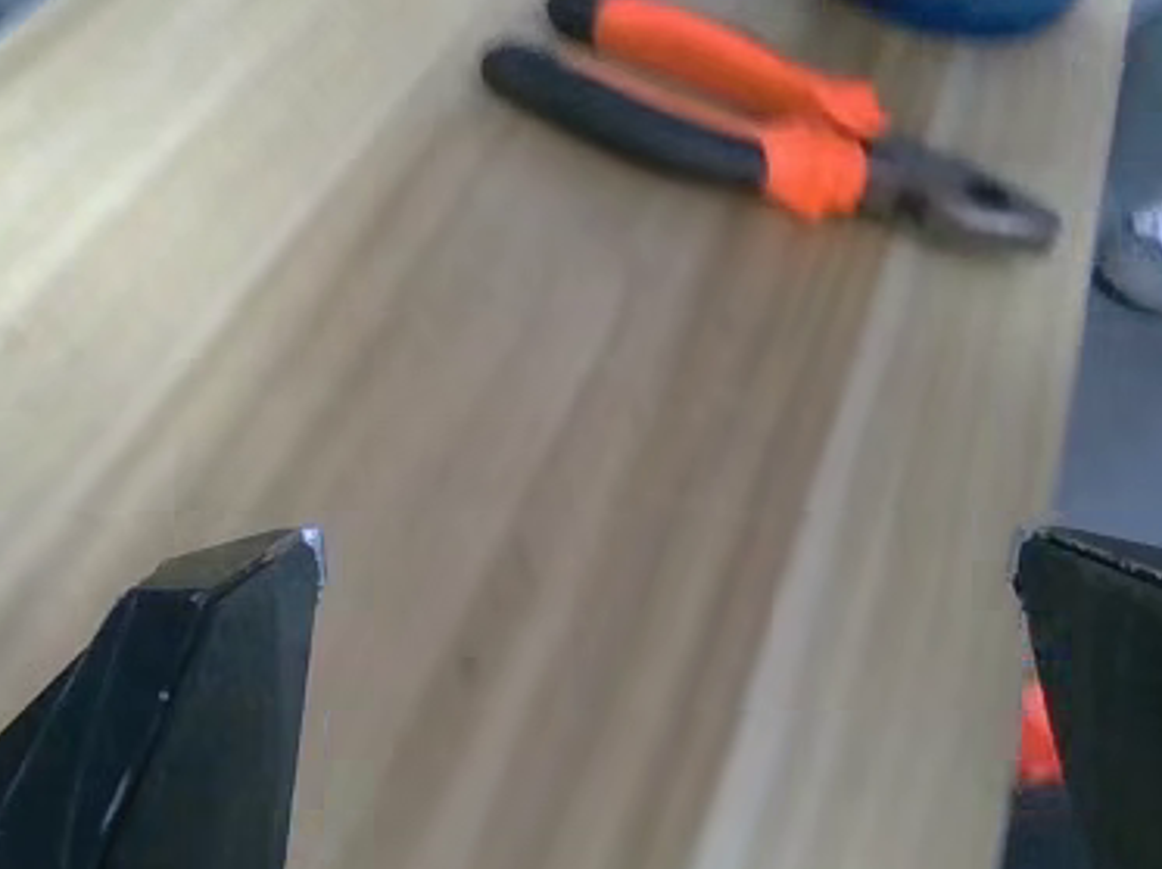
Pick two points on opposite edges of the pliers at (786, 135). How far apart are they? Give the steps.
Real size ≈ 14.1 cm
Edges: (586, 55), (1051, 241)
Apparent size = √((1051 − 586)² + (241 − 55)²) = 501 px
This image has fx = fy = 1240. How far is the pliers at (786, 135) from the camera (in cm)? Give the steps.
Depth = focal length × real size / apparent size = 1240 × 14.1 / 501 = 34.9 cm
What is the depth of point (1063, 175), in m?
0.364
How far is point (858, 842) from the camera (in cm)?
23.1
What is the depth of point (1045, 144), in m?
0.372
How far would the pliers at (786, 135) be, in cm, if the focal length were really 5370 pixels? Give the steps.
Depth = focal length × real size / apparent size = 5370 × 14.1 / 501 = 151.1 cm
